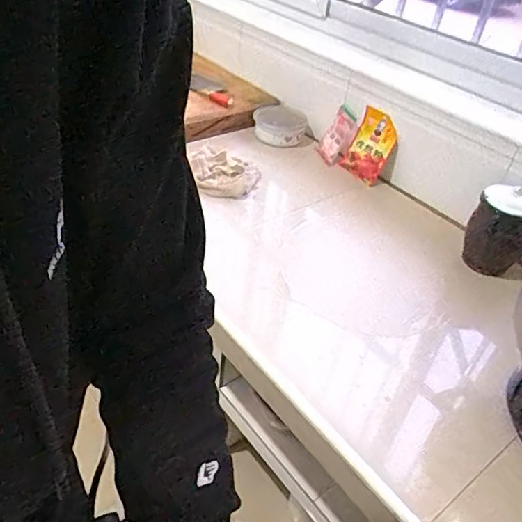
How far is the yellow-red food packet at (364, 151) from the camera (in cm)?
109.8
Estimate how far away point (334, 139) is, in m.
1.157
